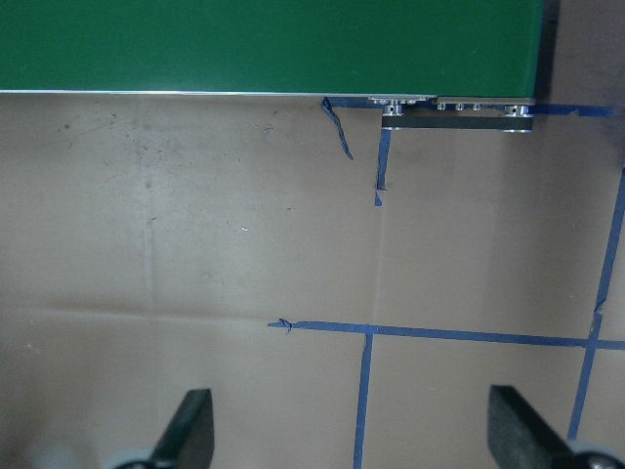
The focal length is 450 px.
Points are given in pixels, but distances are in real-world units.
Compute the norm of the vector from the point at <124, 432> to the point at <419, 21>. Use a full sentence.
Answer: The real-world distance between the point at <124, 432> and the point at <419, 21> is approximately 21.9 inches.
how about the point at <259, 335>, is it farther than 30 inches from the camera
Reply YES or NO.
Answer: NO
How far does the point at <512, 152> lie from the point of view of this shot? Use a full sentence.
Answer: In this image, the depth of the point at <512, 152> is roughly 17.7 inches.
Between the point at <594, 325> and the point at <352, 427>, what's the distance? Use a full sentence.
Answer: As the crow flies, the point at <594, 325> to the point at <352, 427> is 11.4 inches.
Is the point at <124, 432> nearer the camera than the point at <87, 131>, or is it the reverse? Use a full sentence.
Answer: Of the point at <124, 432> and the point at <87, 131>, the shallower in depth is the point at <87, 131>.
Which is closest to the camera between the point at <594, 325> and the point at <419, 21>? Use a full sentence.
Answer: Looking at the point at <594, 325> and the point at <419, 21>, the camera sits closer to the point at <419, 21>.
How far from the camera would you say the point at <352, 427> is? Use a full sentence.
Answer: The point at <352, 427> appears at a camera distance of 21.0 inches.
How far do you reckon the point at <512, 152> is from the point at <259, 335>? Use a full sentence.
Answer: The point at <512, 152> and the point at <259, 335> are 13.0 inches apart.
